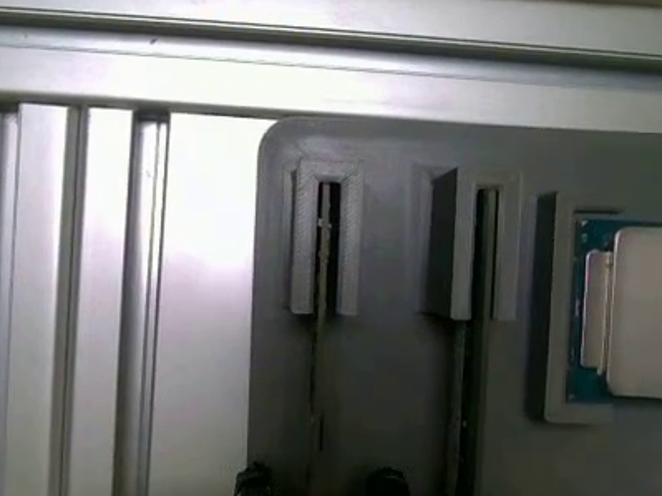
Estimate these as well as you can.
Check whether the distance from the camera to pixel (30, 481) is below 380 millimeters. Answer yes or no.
Yes.
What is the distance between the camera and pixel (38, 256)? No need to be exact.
171 millimeters.
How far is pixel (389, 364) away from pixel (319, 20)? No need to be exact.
93 millimeters.
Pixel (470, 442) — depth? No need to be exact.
166 millimeters.
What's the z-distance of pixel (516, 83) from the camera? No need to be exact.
188 millimeters.
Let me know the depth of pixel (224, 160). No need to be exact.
176 millimeters.
